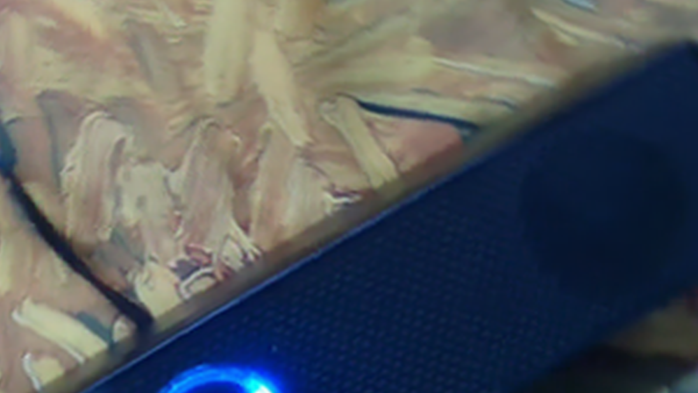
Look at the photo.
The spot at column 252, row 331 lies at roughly twenty-seven centimetres from the camera.
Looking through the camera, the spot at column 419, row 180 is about twenty-eight centimetres away.
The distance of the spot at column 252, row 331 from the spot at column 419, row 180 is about six centimetres.
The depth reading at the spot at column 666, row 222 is twenty-eight centimetres.
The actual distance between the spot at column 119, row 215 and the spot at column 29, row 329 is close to four centimetres.
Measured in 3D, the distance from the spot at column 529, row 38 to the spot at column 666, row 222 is eight centimetres.
